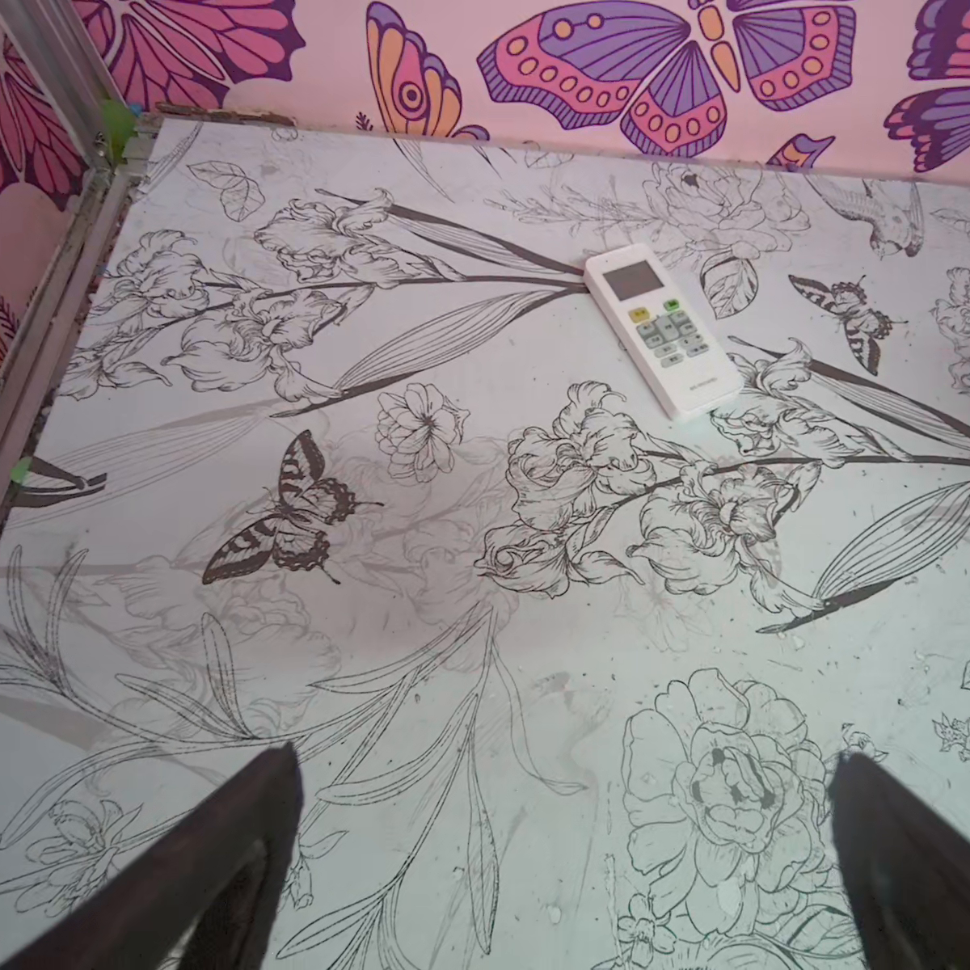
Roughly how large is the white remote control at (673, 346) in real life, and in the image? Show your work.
Actual span ~ 13.2 cm
Opposite edges: (612, 250), (712, 408)
Apparent span = sqrt((712 - 612)**2 + (408 - 250)**2) = 187 px
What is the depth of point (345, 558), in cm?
29.0
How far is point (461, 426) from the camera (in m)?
0.333
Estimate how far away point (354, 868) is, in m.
0.234
